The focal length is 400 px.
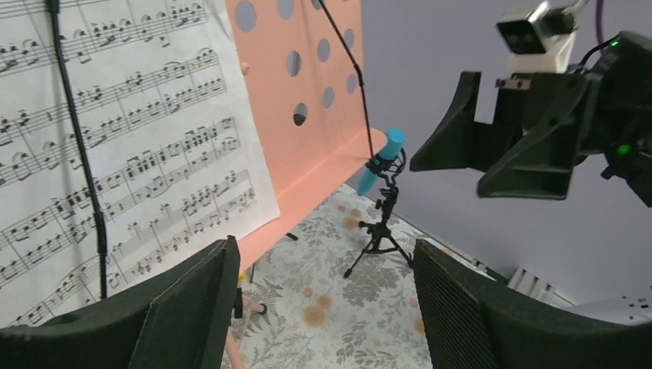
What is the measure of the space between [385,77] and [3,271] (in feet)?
2.892

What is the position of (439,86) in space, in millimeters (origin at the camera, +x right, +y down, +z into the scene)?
(252, -217, 877)

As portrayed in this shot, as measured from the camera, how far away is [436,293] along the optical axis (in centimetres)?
11.4

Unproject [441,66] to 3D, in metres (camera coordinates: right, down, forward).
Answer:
(0.250, -0.255, 0.855)

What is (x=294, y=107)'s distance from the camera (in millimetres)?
328

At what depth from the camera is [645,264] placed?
761mm

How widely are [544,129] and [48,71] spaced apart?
1.052ft

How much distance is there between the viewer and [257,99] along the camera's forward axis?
289 millimetres

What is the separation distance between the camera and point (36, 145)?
17.6cm

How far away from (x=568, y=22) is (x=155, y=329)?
1.261ft

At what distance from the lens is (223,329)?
0.413 ft

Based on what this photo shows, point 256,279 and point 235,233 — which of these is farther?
point 256,279

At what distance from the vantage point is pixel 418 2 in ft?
2.715

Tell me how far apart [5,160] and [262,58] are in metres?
0.169

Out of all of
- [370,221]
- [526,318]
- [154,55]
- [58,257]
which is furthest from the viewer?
[370,221]

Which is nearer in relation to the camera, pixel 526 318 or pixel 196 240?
pixel 526 318

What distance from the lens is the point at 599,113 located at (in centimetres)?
37.8

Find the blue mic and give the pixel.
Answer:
(393, 141)
